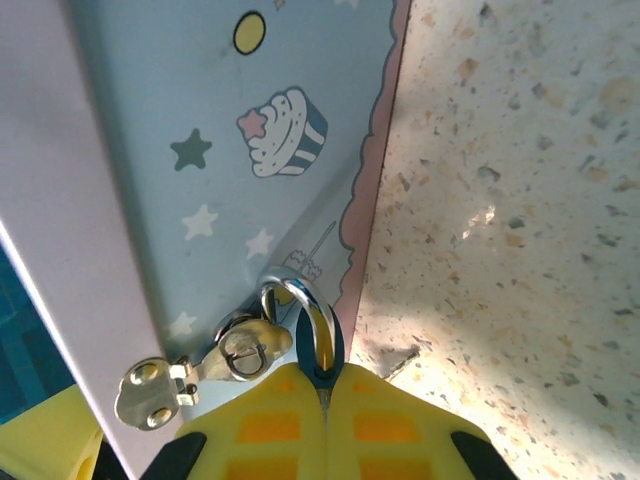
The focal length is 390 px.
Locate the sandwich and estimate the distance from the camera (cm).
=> sandwich not found
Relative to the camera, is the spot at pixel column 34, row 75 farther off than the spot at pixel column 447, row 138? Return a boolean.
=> false
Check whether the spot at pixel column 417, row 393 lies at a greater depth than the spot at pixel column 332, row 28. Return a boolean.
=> true
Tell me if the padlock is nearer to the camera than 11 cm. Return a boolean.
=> true
